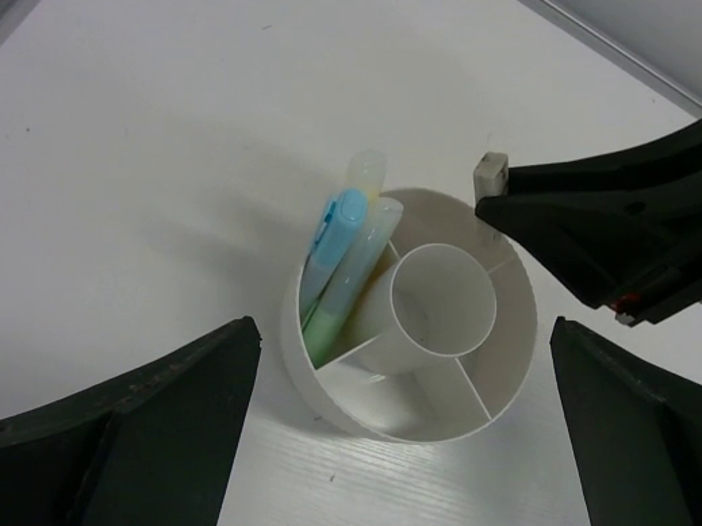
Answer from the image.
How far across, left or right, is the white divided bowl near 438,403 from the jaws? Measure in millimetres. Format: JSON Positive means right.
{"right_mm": 15}
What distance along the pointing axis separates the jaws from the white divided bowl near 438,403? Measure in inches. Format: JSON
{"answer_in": 3.0}
